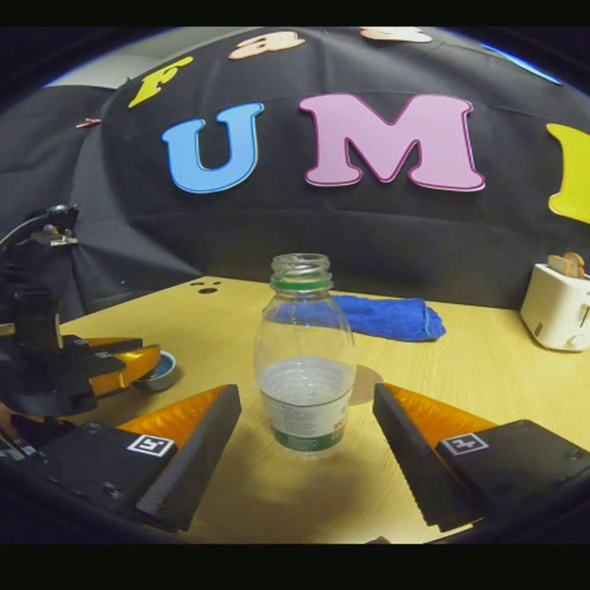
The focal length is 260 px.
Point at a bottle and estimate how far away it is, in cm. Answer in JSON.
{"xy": [305, 353], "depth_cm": 15.1}
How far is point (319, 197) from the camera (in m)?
0.536
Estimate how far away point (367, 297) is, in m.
0.646
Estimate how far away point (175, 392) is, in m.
0.298
